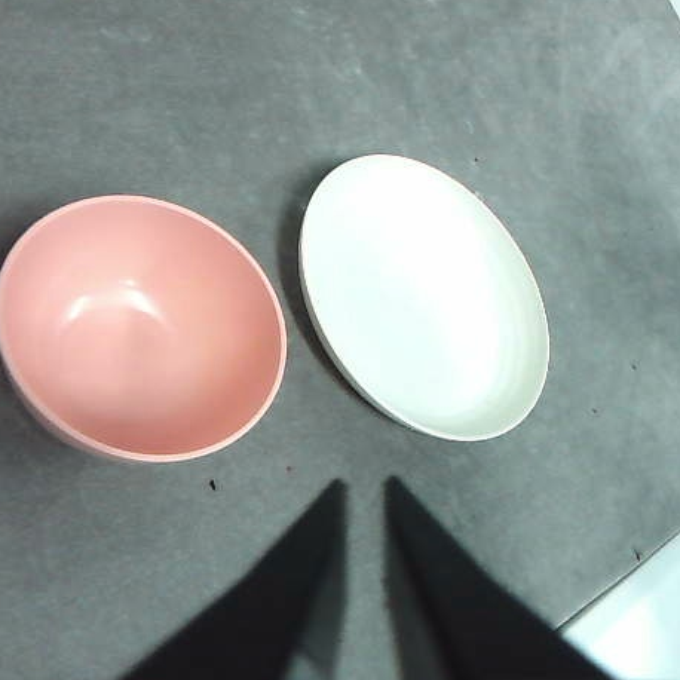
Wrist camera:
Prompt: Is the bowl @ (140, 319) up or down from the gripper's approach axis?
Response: down

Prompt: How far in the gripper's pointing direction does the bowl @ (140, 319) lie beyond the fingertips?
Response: 21.2 cm

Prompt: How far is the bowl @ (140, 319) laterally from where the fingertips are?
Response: left by 11.4 cm

